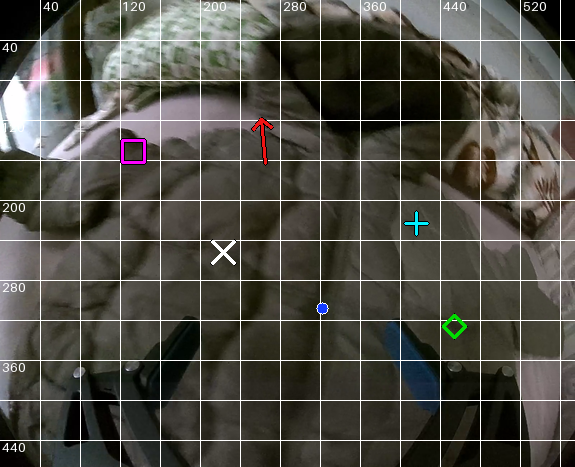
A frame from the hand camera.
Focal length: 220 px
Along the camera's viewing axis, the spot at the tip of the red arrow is 28.4 cm out.
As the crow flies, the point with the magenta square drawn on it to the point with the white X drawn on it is 16.2 cm.
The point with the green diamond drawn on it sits 15.3 cm from the camera.
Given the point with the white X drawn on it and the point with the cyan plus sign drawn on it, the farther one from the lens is the point with the cyan plus sign drawn on it.
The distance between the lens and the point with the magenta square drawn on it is 17.4 cm.
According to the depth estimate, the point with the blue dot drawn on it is 15.7 cm from the camera.
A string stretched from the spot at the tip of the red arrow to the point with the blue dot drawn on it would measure 27.6 cm.
